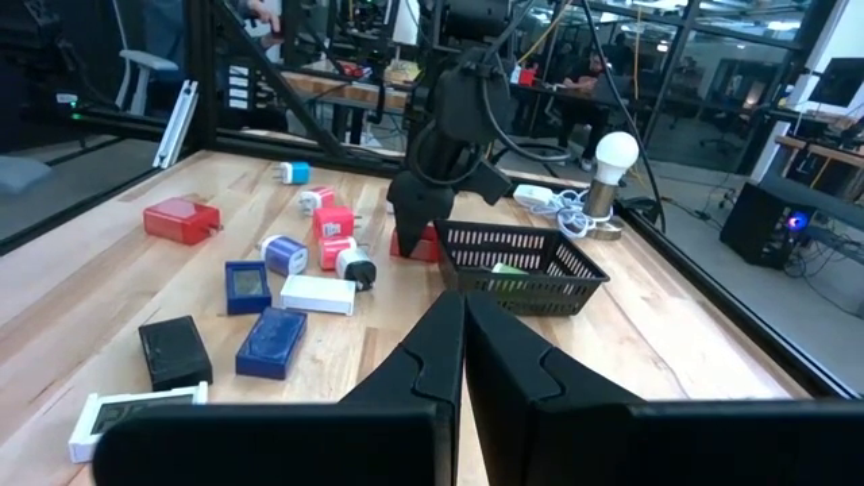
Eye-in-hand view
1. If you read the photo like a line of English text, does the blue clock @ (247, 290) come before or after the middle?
before
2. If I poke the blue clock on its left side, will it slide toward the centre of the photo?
yes
